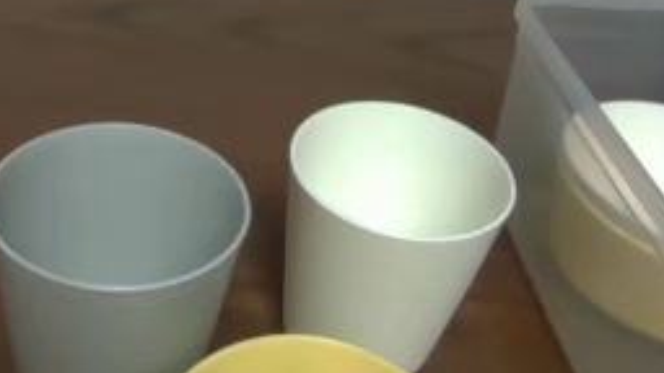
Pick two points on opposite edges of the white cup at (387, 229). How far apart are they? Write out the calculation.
Actual size ≈ 6.3 cm
Opposite edges: (292, 198), (482, 261)
Apparent size = √((482 − 292)² + (261 − 198)²) = 200 px
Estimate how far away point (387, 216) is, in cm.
32.7
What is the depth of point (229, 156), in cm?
41.5
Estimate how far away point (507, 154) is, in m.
0.387
